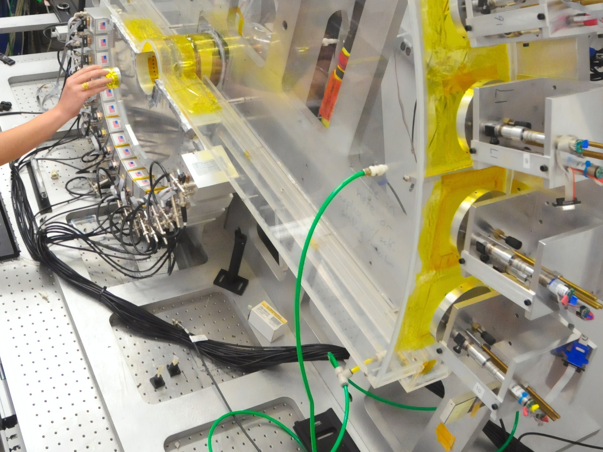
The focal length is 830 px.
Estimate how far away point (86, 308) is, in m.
2.426
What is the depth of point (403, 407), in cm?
211.0
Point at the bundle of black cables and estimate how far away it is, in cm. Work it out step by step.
Position in the image: (145, 315)
Endpoints: (18, 228), (345, 359)
Apparent size = sqrt((345 - 18)**2 + (359 - 228)**2) = 352 px
True size ~ 100.6 cm
Depth = focal length * true size / apparent size = 830 * 100.6 / 352 = 237.2 cm
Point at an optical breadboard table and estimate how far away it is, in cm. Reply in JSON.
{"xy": [89, 447], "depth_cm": 211.1}
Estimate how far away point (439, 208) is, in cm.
158.0
